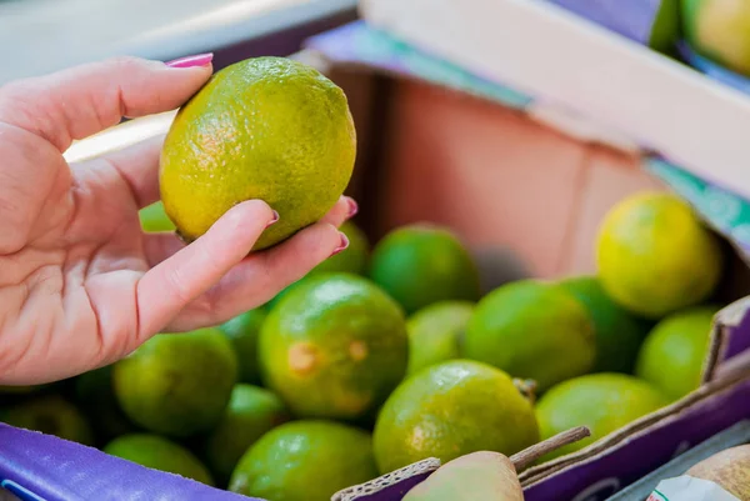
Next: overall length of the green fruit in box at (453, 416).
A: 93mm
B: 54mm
B

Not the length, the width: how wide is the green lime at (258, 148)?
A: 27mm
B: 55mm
B

